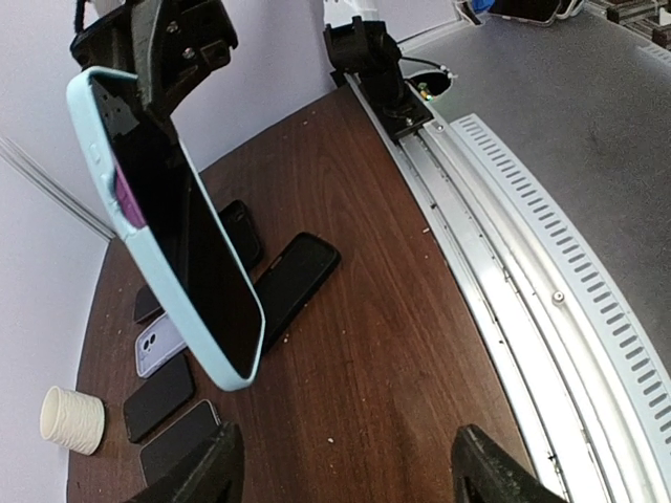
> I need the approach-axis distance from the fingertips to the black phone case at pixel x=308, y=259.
Estimated 31.2 centimeters.
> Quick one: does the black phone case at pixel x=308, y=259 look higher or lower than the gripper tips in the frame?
The black phone case at pixel x=308, y=259 is higher in the frame.
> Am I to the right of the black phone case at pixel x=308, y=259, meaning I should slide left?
Yes
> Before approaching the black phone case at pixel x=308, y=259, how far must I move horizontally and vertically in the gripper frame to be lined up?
Shift 4.6 centimeters left and 7.9 centimeters down.
